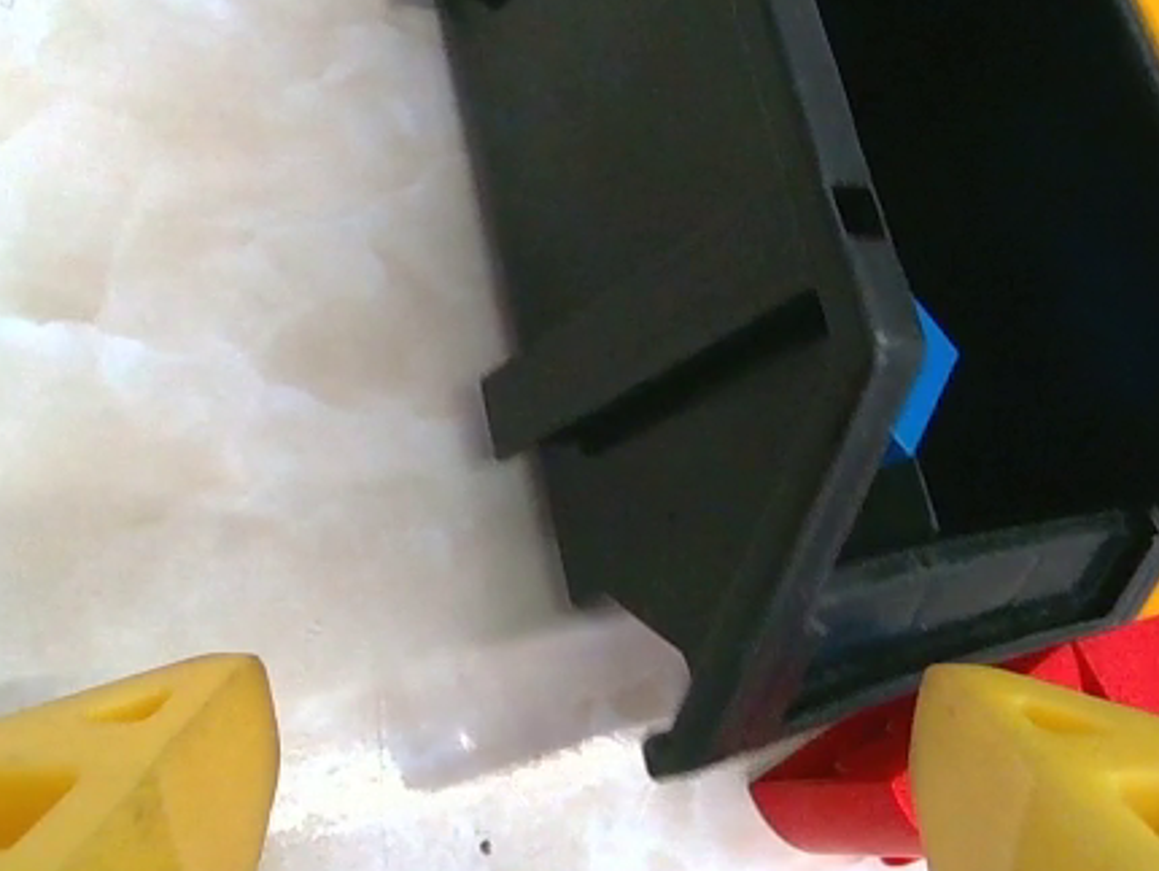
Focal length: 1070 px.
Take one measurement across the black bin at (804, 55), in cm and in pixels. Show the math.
Actual span ≈ 12.9 cm
Opposite edges: (507, 305), (1133, 10)
Span in the image = sqrt((1133 - 507)^2 + (305 - 10)^2) = 692 px
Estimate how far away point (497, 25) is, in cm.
18.7
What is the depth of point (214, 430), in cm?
15.2
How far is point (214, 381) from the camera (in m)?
0.15
